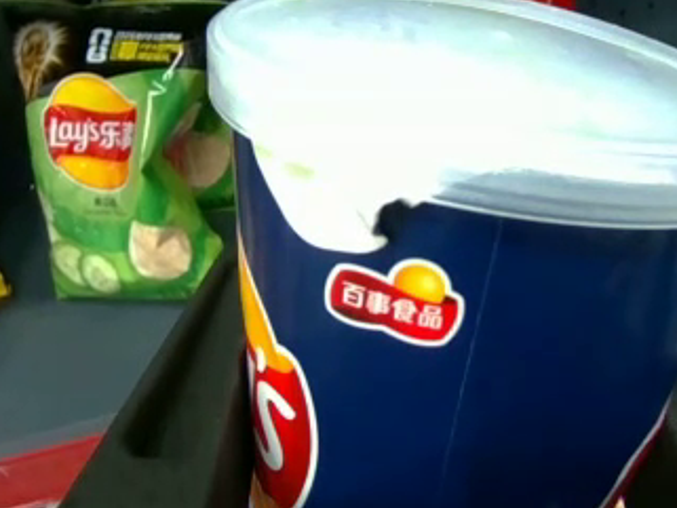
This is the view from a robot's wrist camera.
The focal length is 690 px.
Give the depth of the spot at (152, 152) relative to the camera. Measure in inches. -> 17.2 in.
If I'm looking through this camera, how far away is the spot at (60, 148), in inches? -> 18.4 in.
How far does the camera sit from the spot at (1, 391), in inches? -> 19.3 in.
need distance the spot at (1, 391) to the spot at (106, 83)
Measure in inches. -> 8.9 in.
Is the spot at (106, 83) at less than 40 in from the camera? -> Yes.
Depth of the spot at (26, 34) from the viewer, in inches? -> 18.7 in.
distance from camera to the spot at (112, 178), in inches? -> 18.1 in.
